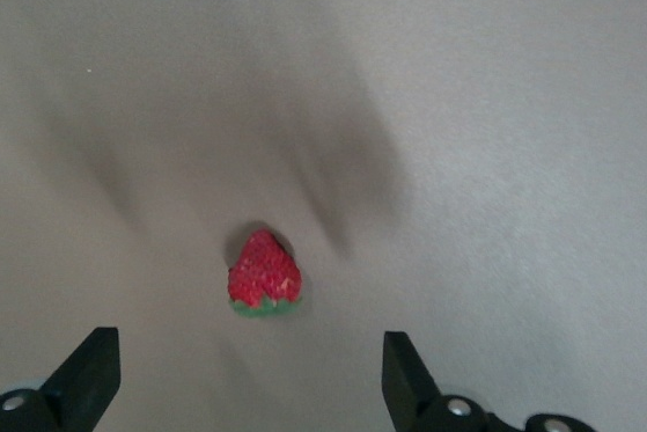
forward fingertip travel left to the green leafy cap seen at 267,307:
2.6 centimeters
